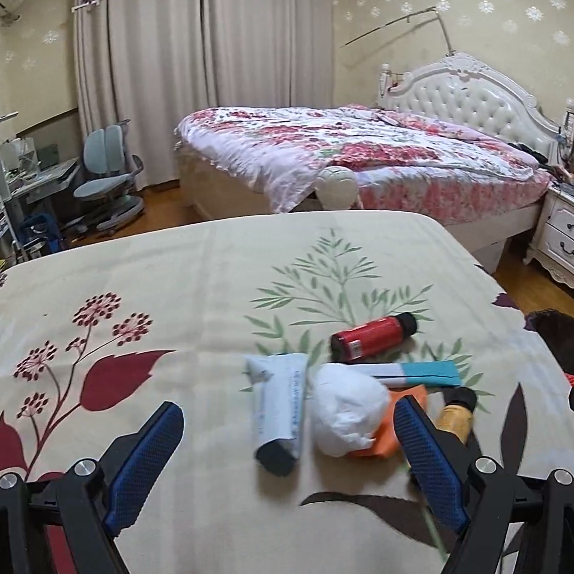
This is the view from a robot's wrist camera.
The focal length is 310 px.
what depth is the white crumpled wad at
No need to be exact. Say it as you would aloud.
Six inches
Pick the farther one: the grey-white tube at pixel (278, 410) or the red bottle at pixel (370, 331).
The red bottle
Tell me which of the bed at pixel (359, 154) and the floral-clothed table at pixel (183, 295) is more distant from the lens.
The bed
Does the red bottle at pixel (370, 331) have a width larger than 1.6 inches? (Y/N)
N
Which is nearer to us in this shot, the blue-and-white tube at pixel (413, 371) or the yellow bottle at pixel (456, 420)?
The yellow bottle
